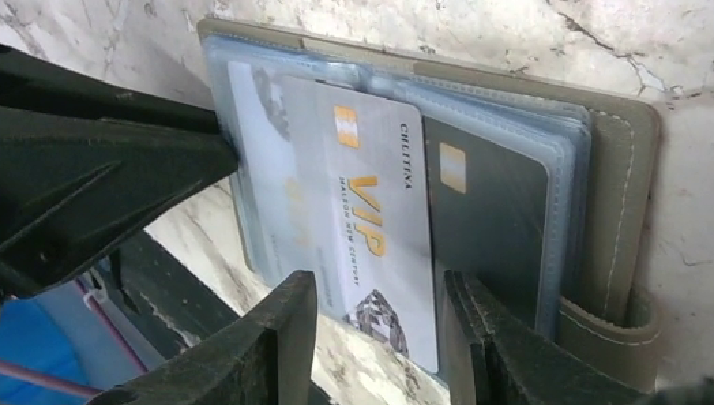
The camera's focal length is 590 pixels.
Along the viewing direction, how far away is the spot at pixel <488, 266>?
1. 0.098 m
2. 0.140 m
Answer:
2
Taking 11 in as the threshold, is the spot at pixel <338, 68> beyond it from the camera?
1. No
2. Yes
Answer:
1
